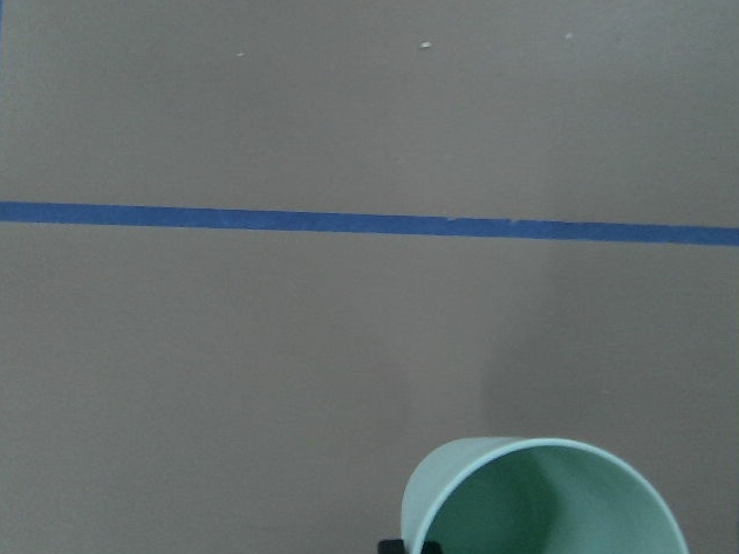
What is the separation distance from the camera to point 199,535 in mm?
265

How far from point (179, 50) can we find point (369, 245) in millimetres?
137

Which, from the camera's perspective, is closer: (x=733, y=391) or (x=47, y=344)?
(x=47, y=344)

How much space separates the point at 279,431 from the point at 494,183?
6.59 inches

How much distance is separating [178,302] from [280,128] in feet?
0.333

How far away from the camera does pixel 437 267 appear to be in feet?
0.915

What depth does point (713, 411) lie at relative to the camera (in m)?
0.285

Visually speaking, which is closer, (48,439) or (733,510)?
(48,439)

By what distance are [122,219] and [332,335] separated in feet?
0.389

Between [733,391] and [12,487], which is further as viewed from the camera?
[733,391]

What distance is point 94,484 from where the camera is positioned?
263 mm

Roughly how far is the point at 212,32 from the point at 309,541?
0.260 m

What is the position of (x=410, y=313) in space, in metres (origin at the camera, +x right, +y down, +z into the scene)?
(0.021, 0.019, 0.277)

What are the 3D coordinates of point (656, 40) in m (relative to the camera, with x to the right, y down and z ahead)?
(0.155, -0.128, 0.293)

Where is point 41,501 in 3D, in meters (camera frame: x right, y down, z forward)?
(-0.158, 0.109, 0.261)

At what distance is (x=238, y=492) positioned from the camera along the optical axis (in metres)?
0.267

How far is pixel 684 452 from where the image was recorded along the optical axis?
0.928ft

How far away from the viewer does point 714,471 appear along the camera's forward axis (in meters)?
0.284

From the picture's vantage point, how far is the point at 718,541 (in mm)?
282

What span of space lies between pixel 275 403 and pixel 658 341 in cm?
20.1

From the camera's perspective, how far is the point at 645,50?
292mm
